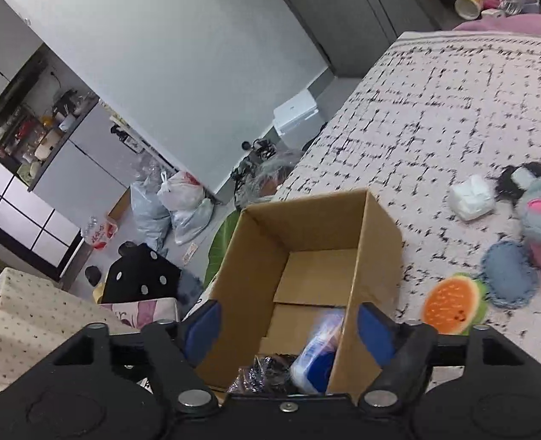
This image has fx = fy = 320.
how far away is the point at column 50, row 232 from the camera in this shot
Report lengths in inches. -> The camera is 94.9 inches from the point at column 50, row 232.
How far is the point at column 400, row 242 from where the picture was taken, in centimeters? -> Close to 28.4 centimeters.
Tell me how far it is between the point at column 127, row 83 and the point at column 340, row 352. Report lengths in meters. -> I get 1.298 meters.
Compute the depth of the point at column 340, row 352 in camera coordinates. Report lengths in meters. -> Roughly 0.192 meters from the viewpoint.
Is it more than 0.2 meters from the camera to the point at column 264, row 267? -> Yes
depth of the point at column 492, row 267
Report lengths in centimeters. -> Somewhere near 22.1 centimeters.
